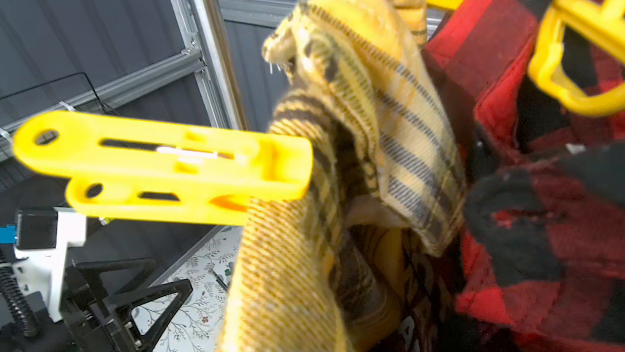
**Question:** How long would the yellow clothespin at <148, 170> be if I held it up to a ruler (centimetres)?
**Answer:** 5.6 cm

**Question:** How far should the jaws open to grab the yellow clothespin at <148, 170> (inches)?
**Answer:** 0.8 in

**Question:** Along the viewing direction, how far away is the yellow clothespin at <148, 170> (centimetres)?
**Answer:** 6.0 cm

